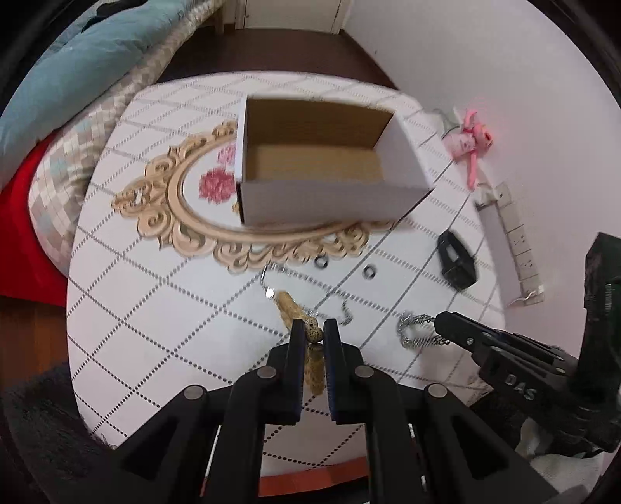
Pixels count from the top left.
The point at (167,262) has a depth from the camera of 19.7 cm.
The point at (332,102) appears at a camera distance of 21.5 cm.
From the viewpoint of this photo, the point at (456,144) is 65.4 cm away.
